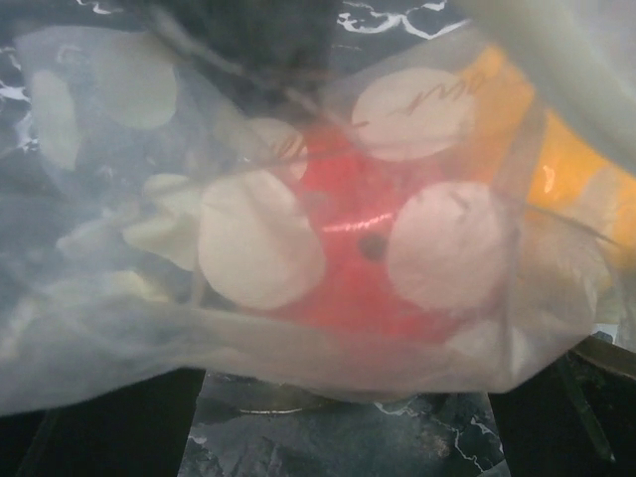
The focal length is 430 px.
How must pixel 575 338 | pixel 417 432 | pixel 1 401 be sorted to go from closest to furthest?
pixel 1 401, pixel 575 338, pixel 417 432

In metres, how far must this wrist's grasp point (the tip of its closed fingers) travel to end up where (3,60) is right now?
0.22

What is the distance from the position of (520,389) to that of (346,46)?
177 mm

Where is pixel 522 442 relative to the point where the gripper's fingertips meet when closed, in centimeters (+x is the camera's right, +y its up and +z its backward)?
(4.2, -3.1, 4.7)

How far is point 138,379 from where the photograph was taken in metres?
0.10

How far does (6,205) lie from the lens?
0.648 ft

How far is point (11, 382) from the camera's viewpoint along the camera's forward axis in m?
0.07

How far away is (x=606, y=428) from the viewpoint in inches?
2.66

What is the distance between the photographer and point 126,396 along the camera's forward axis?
0.299 ft

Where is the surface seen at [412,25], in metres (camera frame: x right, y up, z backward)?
(0.048, 0.108, -0.215)

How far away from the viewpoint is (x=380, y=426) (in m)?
0.15

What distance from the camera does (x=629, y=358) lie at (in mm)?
79

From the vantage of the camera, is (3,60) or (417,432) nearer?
(417,432)

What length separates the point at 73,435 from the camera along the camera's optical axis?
0.07 m

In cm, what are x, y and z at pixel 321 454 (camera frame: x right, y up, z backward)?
(0.1, -7.4, -14.7)

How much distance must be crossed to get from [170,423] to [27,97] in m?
0.19

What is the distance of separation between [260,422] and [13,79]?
20.7 centimetres

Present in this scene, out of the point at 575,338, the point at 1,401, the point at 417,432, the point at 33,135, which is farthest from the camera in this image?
the point at 33,135

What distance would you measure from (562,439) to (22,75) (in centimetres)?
27.1

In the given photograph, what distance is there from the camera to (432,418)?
0.15 m

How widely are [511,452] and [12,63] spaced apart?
0.28m

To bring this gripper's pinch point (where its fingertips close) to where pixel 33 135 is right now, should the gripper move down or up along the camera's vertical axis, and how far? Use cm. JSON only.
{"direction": "up", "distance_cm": 6.7}

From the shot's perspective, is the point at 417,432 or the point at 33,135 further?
the point at 33,135

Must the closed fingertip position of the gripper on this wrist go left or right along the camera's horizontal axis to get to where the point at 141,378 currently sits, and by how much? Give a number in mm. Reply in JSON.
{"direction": "left", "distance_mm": 48}

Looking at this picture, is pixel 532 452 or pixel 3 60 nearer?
pixel 532 452

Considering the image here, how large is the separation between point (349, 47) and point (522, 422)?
0.18 m

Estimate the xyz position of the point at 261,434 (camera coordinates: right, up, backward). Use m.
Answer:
(-0.019, -0.069, -0.151)
